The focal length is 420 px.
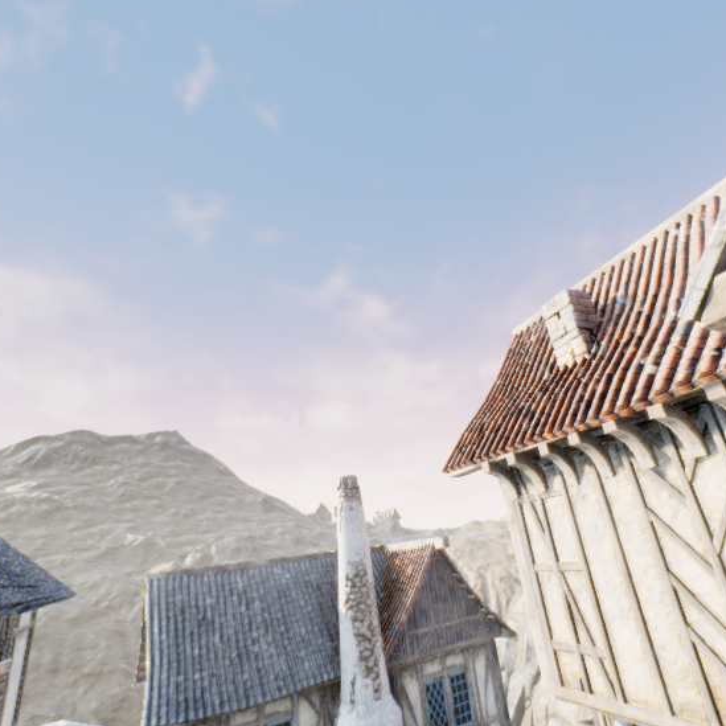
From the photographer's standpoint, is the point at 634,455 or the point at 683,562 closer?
the point at 683,562

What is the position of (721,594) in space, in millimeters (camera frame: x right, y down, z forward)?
(3281, 2117, 3665)

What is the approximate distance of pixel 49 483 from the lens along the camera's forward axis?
82577mm

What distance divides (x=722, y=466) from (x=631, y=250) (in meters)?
4.31

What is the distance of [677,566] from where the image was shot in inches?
158

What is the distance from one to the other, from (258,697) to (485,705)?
679 cm

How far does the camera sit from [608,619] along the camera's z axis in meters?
4.63

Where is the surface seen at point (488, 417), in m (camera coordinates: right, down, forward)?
(2.14, 0.92, 7.03)

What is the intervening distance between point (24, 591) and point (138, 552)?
216ft

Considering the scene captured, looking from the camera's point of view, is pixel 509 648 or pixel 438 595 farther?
pixel 509 648

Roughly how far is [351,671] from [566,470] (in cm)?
887

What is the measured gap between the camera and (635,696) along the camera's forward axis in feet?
14.1

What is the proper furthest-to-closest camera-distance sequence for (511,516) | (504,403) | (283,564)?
(283,564) → (504,403) → (511,516)

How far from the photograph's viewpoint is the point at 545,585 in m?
5.48

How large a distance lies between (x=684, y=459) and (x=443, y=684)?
37.3 feet

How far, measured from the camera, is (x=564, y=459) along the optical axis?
517 centimetres

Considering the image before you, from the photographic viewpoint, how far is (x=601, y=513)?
483 cm

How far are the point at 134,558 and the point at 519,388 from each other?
6649 cm

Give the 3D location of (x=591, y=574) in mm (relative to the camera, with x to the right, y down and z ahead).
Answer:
(2743, 2529, 4872)

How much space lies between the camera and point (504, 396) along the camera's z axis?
288 inches

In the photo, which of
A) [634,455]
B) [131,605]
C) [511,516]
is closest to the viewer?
[634,455]

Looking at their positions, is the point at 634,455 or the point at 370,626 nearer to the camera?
the point at 634,455

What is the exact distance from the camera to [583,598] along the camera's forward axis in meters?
4.94
